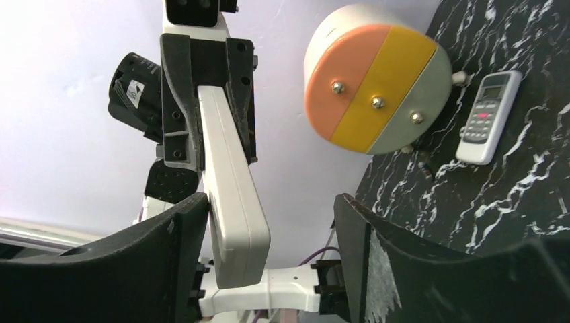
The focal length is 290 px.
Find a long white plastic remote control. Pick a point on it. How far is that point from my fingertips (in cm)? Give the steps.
Where the fingertips would meet: at (270, 199), depth ≈ 14.9 cm
Long white plastic remote control: at (497, 91), depth ≈ 40.5 cm
Forward = object depth - fingertip depth = 40.5 - 14.9 = 25.6 cm
Right of the fingertips ≈ 30.6 cm
Down from the fingertips ≈ -12.0 cm
Total distance = √(forward² + right² + down²) = √(25.6² + 30.6² + (-12.0)²) = 41.7 cm
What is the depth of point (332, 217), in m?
0.827
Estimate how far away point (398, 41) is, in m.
0.431
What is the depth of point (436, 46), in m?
0.435
